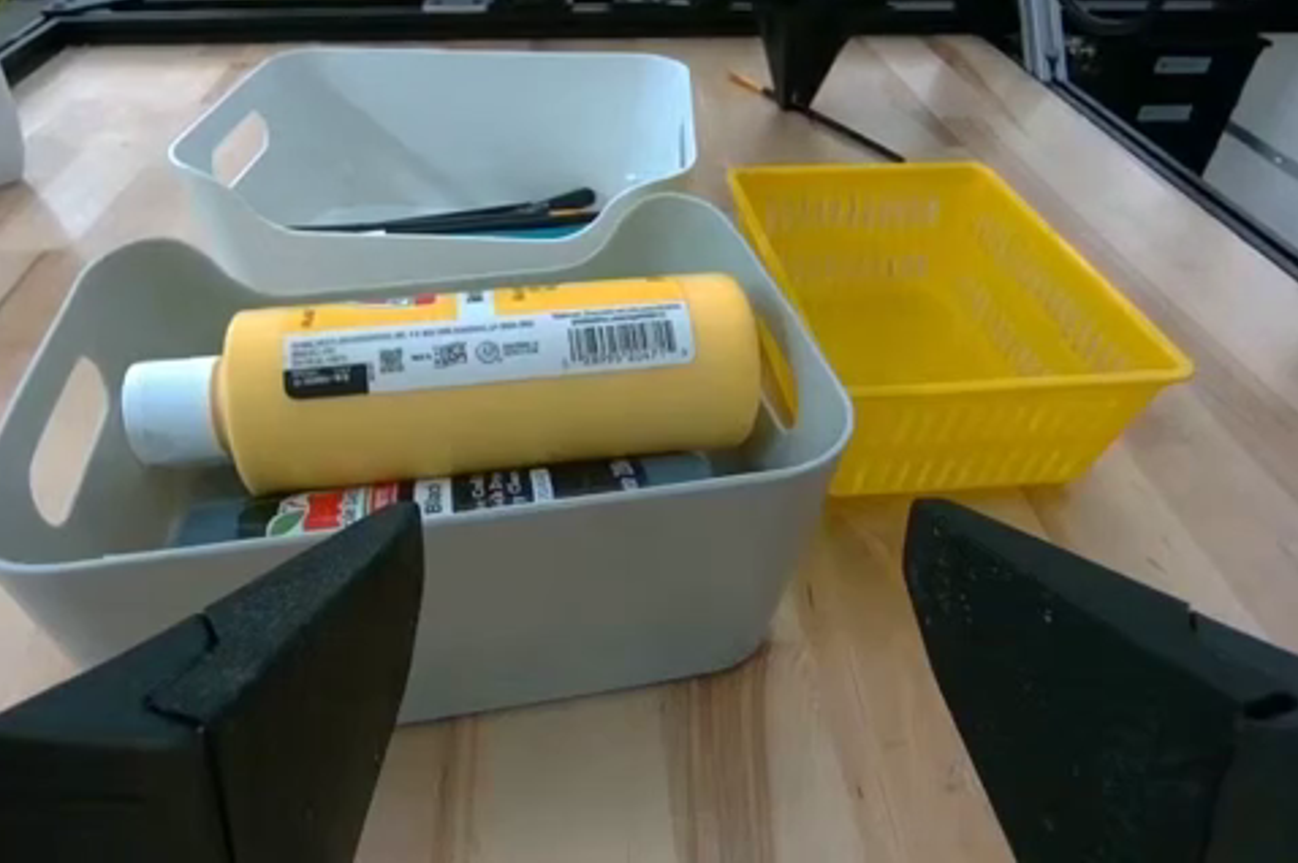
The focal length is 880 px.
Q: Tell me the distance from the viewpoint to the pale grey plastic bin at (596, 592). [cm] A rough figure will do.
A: 20
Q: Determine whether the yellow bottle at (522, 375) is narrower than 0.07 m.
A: yes
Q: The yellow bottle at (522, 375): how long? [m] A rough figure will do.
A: 0.16
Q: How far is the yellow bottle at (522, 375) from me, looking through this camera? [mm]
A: 220
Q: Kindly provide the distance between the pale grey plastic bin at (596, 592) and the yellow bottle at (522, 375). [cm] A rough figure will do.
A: 6
